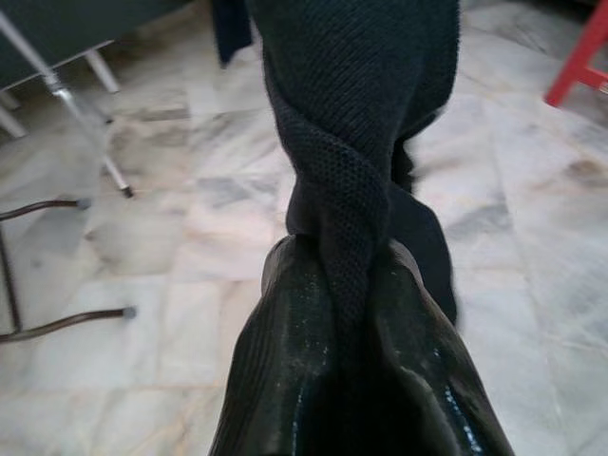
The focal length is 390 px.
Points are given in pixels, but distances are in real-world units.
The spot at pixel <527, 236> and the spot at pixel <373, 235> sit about 95.9 cm from each other.
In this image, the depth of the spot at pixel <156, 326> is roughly 86.1 cm.
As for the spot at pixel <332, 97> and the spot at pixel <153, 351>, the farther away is the spot at pixel <153, 351>.
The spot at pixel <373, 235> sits 6.4 cm from the camera.
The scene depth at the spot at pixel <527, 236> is 88.4 cm.
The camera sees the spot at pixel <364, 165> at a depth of 6.1 cm.
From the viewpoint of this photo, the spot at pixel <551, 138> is 102.4 cm away.
